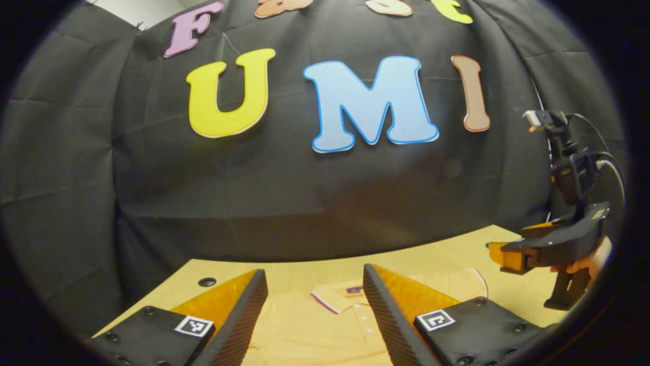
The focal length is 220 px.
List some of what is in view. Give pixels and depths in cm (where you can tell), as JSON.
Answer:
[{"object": "wooden table", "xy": [457, 254], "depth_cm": 52.0}, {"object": "pale orange polo shirt", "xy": [311, 344]}]

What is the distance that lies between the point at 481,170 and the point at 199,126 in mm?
1020

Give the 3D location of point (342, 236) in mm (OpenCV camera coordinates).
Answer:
(57, 189, 638)

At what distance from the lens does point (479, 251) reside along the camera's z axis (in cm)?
49.6

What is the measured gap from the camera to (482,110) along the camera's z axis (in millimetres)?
563

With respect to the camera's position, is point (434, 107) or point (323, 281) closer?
point (323, 281)

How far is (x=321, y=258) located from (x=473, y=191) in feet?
1.939

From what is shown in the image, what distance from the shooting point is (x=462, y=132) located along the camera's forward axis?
0.586 meters

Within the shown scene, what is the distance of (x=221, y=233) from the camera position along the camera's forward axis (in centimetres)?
64.0

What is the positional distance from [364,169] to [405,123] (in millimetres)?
209

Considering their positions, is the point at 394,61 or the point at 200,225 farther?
the point at 200,225

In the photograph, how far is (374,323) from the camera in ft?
1.062

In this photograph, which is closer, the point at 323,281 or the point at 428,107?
the point at 323,281

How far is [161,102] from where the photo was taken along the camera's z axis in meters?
0.600

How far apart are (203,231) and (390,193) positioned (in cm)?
64.6

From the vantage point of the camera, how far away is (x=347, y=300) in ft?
1.353

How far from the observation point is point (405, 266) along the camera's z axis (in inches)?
20.99

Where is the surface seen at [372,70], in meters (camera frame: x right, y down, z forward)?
(0.163, -0.417, 0.592)
